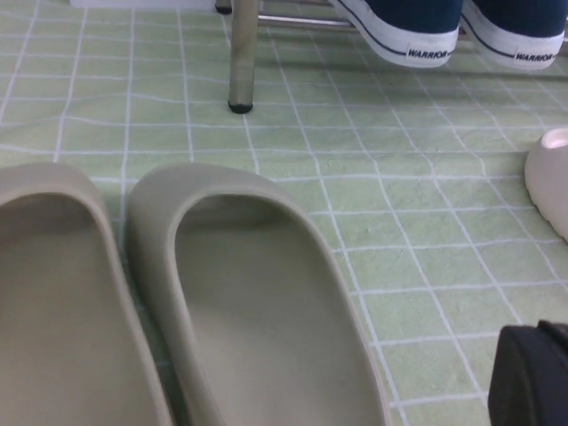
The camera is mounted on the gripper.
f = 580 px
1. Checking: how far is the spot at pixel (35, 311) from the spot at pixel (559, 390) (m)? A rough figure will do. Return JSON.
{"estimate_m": 0.27}
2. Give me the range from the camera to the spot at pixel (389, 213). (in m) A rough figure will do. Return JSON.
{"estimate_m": 0.43}
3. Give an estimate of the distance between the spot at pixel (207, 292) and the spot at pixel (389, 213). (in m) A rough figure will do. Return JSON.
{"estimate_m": 0.16}
